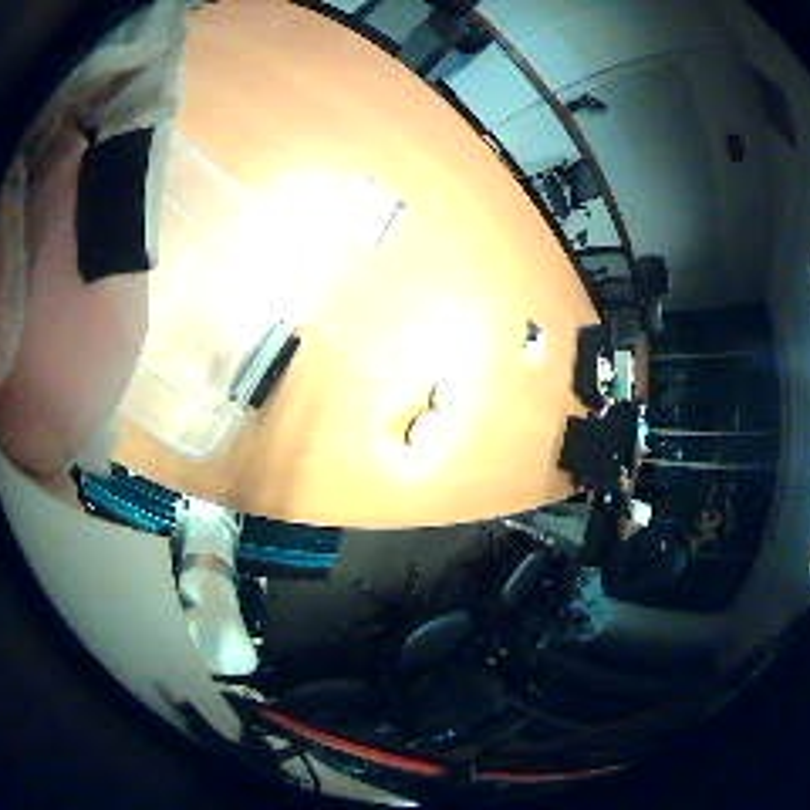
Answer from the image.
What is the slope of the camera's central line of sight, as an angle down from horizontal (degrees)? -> About 56°
